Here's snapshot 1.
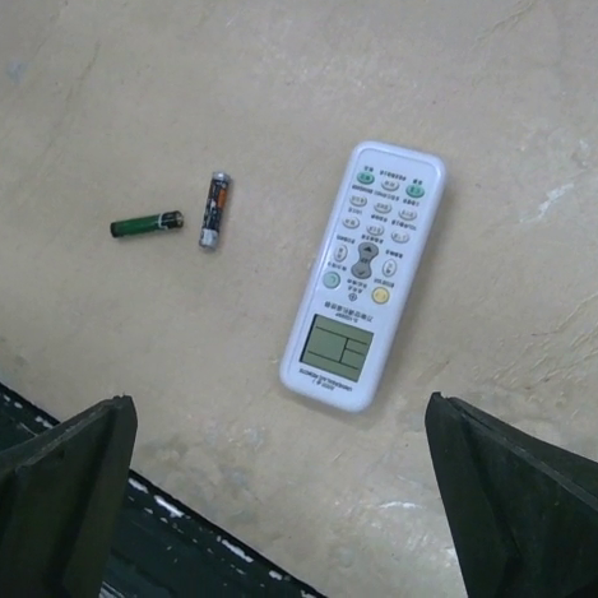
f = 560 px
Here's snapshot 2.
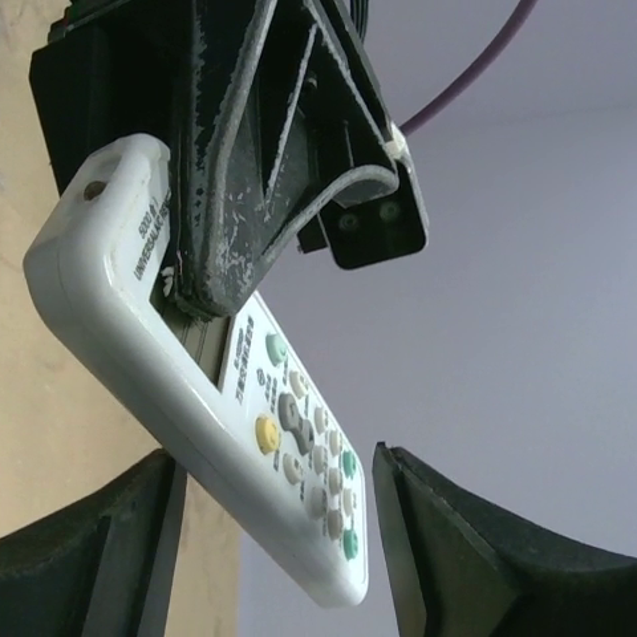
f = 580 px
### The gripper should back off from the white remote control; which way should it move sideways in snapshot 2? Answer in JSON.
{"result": "right"}

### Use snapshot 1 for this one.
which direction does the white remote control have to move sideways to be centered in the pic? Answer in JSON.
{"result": "left"}

